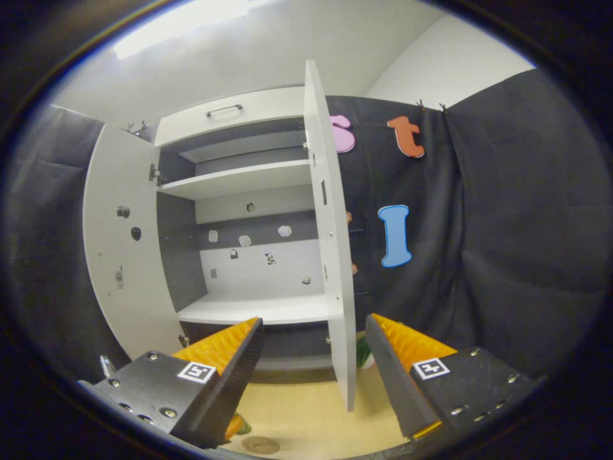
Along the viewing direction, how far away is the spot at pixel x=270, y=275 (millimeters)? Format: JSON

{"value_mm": 808}

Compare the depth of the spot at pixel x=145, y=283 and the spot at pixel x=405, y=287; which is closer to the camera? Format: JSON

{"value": "spot at pixel x=145, y=283"}

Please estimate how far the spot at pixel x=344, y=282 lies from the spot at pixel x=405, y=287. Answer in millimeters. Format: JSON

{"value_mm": 819}

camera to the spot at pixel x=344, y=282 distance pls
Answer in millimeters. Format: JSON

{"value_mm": 241}

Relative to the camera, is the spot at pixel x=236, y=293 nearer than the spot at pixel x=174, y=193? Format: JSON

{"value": false}

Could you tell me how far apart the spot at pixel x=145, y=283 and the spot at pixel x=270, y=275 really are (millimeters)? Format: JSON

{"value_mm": 496}

